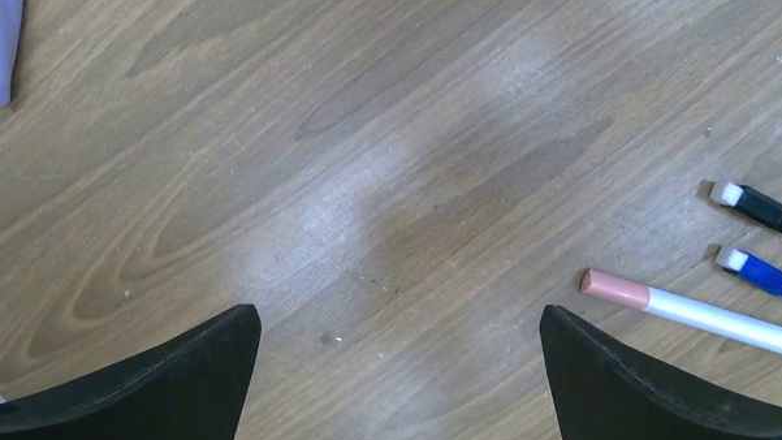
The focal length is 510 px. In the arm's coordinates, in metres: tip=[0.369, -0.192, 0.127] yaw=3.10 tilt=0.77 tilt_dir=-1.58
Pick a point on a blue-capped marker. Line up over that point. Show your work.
Blue-capped marker: pixel (735, 261)
Where the gripper would land: (414, 268)
Gap right in the image: about 0.152 m
Gap up in the image: about 0.005 m
Image right, in the arm's axes = (cos(yaw), sin(yaw)) = (cos(3.10), sin(3.10)) = (-0.999, 0.042)
Image up, in the arm's axes = (-sin(yaw), cos(yaw)) = (-0.042, -0.999)
Move = gap right * image right + gap up * image up = 0.152 * (-0.999, 0.042) + 0.005 * (-0.042, -0.999) = (-0.152, 0.001) m
Target = tip + move = (0.369, -0.192) + (-0.152, 0.001) = (0.217, -0.191) m
Length of the move = sqrt((-0.152)^2 + 0.001^2) = 0.152 m
Already lined up (within 0.02 m)? 0.152 >= 0.02, so no
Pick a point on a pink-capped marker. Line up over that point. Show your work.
Pink-capped marker: pixel (707, 318)
Where the gripper would land: (414, 268)
Gap right in the image: about 0.143 m
Gap up in the image: about -0.024 m
Image right, in the arm's axes = (cos(yaw), sin(yaw)) = (cos(3.10), sin(3.10)) = (-0.999, 0.042)
Image up, in the arm's axes = (-sin(yaw), cos(yaw)) = (-0.042, -0.999)
Move = gap right * image right + gap up * image up = 0.143 * (-0.999, 0.042) + (-0.024) * (-0.042, -0.999) = (-0.142, 0.030) m
Target = tip + move = (0.369, -0.192) + (-0.142, 0.030) = (0.227, -0.162) m
Length of the move = sqrt((-0.142)^2 + 0.030^2) = 0.145 m
Already lined up (within 0.02 m)? 0.145 >= 0.02, so no
